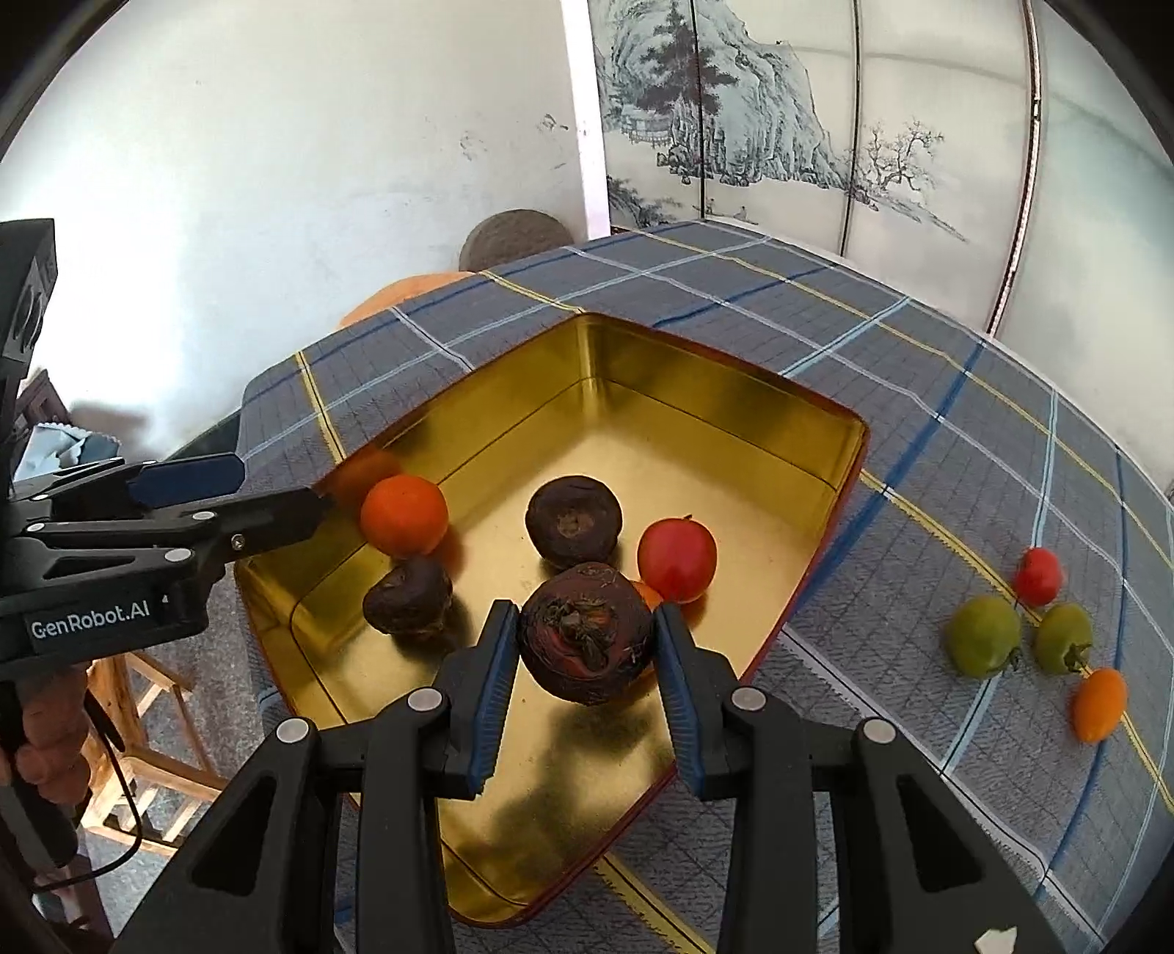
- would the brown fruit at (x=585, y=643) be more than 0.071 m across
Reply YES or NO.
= NO
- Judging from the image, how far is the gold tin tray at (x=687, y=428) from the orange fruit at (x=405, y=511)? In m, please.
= 0.153
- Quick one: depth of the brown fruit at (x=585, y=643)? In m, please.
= 0.103
